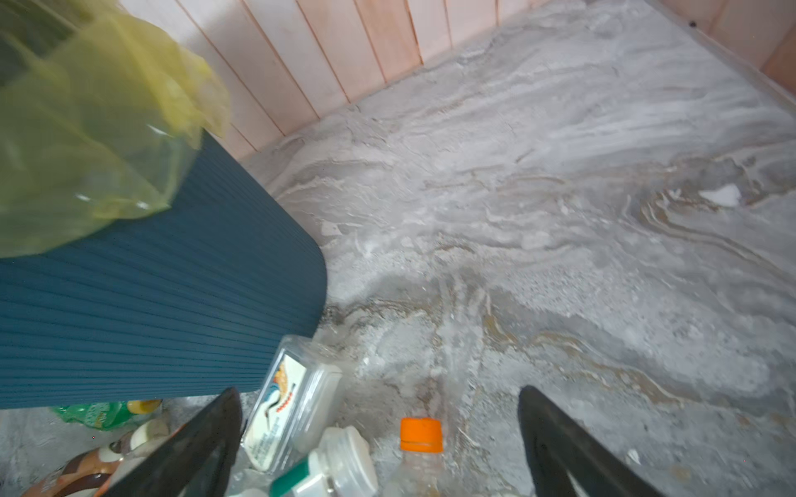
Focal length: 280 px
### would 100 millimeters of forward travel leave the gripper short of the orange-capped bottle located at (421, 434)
No.

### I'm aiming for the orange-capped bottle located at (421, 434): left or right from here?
Going by the photo, right.

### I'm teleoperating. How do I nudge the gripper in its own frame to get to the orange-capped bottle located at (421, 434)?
You'd move 31 millimeters right, 107 millimeters down and 53 millimeters forward.

